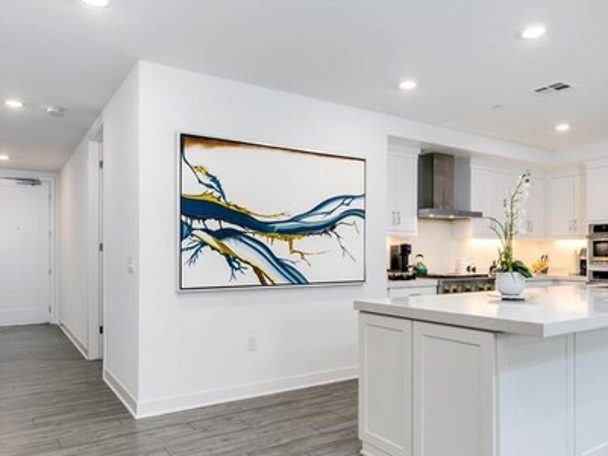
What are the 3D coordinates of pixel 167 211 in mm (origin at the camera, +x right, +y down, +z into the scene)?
(-1021, -121, 3773)

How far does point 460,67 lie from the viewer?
3700mm

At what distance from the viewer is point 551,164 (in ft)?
21.7

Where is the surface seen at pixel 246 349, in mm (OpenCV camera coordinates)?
(-471, 1002, 4065)

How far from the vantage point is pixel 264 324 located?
13.7 feet

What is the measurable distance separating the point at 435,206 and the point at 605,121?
1.97 meters

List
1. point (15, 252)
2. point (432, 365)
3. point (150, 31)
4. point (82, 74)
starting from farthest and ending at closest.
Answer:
point (15, 252) → point (82, 74) → point (150, 31) → point (432, 365)

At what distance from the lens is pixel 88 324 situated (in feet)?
19.0

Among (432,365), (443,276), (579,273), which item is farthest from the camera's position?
(579,273)

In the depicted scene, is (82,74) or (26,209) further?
(26,209)

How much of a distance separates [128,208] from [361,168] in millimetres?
2131

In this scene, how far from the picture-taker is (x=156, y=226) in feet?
12.2

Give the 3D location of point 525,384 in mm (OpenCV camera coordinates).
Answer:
(1013, 715, 2202)

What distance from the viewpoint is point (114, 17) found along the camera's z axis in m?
3.00

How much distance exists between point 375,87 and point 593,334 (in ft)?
8.47

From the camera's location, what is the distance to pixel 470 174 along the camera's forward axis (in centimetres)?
629

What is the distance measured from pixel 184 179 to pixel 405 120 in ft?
8.26

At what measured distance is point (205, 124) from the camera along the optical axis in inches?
156

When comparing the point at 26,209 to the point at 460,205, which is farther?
the point at 26,209

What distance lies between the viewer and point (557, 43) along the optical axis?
10.6 ft

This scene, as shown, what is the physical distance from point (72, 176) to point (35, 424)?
14.1 ft

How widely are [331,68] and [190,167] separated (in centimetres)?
131
